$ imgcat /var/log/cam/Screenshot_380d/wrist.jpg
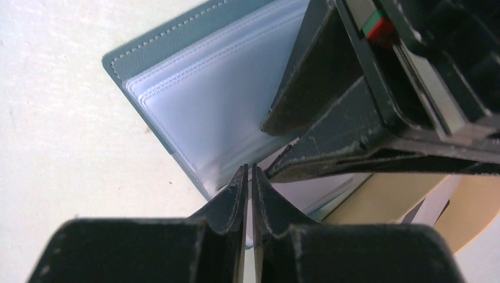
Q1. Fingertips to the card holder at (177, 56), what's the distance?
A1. 73 mm

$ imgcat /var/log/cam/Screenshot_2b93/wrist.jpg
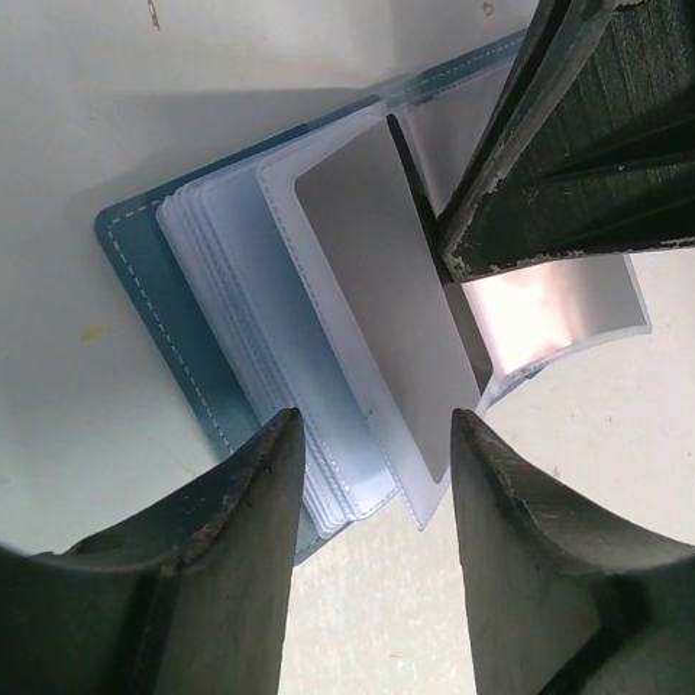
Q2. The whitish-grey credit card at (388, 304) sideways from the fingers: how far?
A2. 3 mm right

